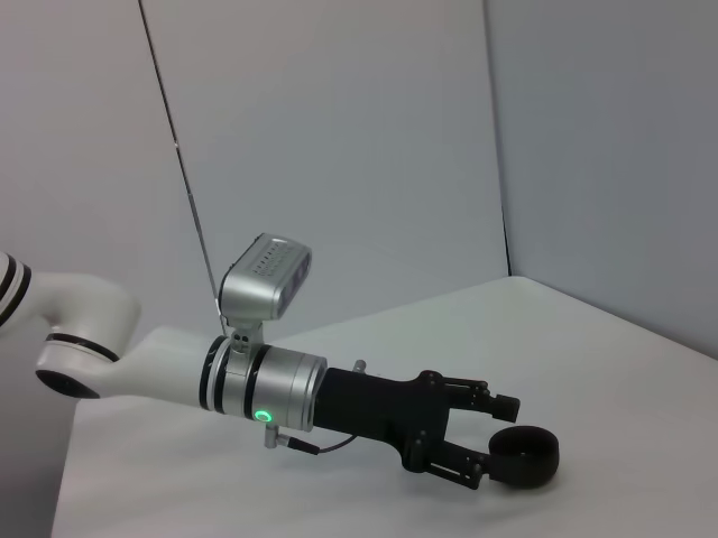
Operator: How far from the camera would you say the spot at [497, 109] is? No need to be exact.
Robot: 0.88 metres
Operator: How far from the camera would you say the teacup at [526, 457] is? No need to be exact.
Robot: 0.49 metres
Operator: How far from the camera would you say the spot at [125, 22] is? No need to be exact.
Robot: 0.72 metres
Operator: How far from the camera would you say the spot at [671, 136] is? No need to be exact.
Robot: 0.62 metres
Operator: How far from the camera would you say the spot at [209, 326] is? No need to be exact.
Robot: 0.84 metres
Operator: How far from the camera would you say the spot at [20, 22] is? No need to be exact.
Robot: 0.69 metres
